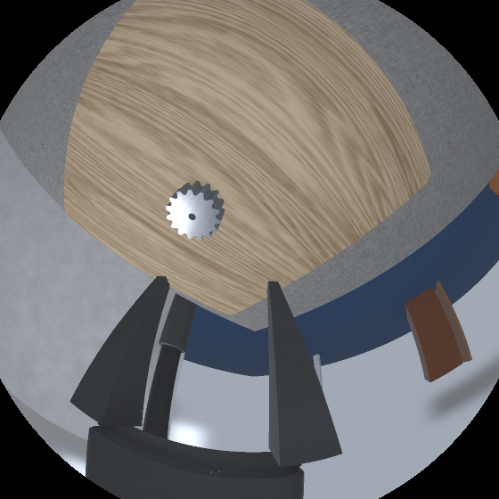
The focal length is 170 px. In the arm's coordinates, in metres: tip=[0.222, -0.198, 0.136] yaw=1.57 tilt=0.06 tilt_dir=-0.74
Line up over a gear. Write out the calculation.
Gear: at (196, 207)
Where the gripper would land: (225, 243)
Offset right in the picture ≈ -0.016 m
Offset up in the picture ≈ 0.053 m
Picture right, in the arm's axes = (cos(yaw), sin(yaw)) = (cos(1.57), sin(1.57)) = (0.001, 1.000)
Picture up, in the arm's axes = (-sin(yaw), cos(yaw)) = (-1.000, 0.001)
Move = offset right × picture right + offset up × picture up = -0.016 × (0.001, 1.000) + 0.053 × (-1.000, 0.001) = (-0.053, -0.016) m
New position = tip + move = (0.222, -0.198) + (-0.053, -0.016) = (0.169, -0.214) m
Distance to move = √((-0.053)² + (-0.016)²) = 0.055 m
Lined up already (within 0.02 m)? 0.055 ≥ 0.02, so no
